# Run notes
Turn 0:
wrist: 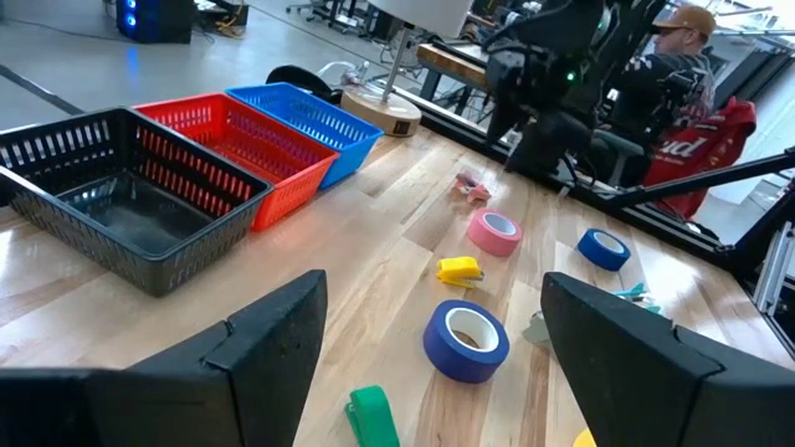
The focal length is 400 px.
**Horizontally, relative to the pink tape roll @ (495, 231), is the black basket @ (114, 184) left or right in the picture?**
left

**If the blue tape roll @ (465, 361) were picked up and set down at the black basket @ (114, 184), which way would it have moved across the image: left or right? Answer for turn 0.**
left

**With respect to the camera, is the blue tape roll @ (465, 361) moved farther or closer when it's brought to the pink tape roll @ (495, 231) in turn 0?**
farther

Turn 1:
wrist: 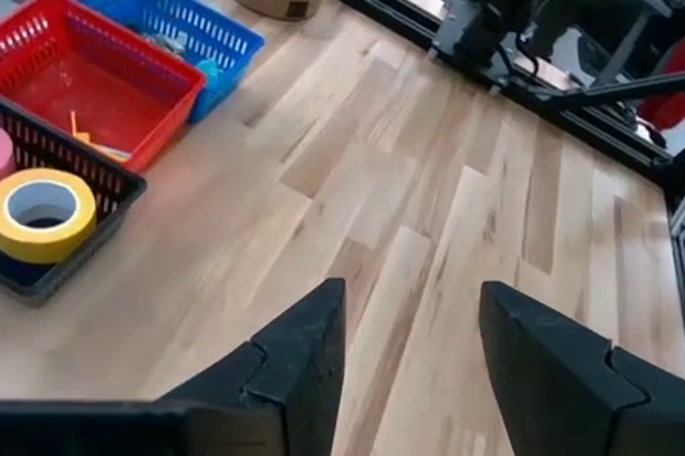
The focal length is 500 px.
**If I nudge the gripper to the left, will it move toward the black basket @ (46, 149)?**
Yes.

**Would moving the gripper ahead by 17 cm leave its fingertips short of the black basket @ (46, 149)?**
Yes.

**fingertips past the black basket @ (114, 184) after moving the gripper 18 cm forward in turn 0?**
No.

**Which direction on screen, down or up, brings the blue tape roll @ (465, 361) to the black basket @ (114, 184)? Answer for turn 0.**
up

